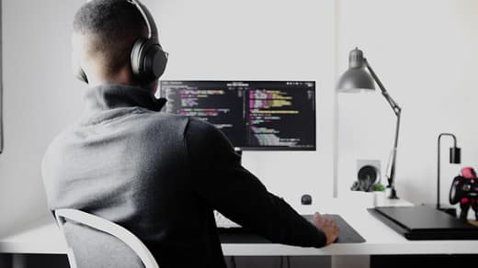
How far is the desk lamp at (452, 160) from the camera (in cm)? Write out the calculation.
Opposite edges: (449, 132), (448, 211)
Physical span ~ 37.7 cm
Span in the image = sqrt((449 - 448)**2 + (211 - 132)**2) = 79 px
Focal length ~ 330 px
Distance = focal length * physical span / span in the image = 330 * 37.7 / 79 = 157.5 cm
